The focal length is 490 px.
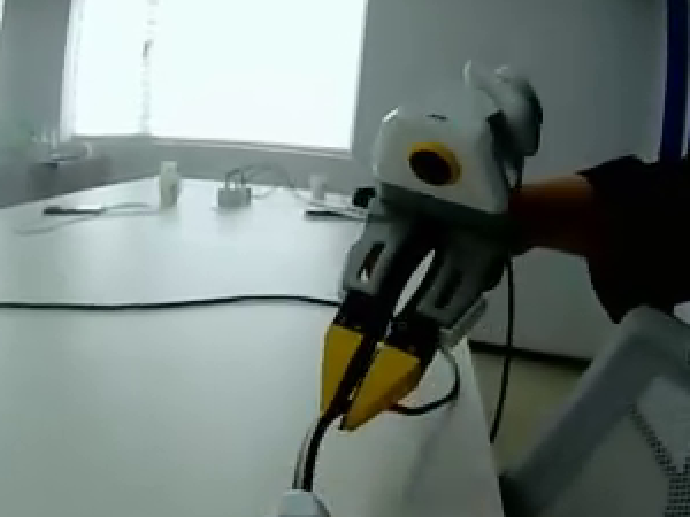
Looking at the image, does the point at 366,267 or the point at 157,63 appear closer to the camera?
the point at 366,267

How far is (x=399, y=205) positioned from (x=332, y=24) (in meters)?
2.296

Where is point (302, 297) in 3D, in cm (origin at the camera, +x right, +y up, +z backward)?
(-5.8, -5.3, -66.2)

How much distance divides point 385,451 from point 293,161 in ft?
7.152

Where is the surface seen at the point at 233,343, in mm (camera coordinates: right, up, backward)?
(-116, -88, -493)

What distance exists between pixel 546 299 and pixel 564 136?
811 mm

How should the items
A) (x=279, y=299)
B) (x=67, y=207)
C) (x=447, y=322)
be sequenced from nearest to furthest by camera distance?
(x=447, y=322), (x=279, y=299), (x=67, y=207)

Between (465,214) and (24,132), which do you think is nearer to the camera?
(465,214)

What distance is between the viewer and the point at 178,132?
251.3cm

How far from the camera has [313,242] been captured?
3.352 ft

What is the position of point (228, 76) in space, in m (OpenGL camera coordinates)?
(-0.585, 0.977, -2.401)

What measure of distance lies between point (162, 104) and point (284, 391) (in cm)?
249.2

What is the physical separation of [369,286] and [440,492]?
157 millimetres

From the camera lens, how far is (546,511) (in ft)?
0.914

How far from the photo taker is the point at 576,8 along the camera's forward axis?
6.505 ft

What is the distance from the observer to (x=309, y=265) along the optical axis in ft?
2.754

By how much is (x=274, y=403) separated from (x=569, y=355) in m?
2.331

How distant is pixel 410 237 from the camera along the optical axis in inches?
10.81

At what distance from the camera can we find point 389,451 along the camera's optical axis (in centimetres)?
34.3

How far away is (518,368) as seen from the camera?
225.4 centimetres

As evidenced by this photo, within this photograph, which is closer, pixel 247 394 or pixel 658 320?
pixel 658 320

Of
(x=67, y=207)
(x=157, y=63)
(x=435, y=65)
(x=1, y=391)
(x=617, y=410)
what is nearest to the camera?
(x=617, y=410)

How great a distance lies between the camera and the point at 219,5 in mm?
2315
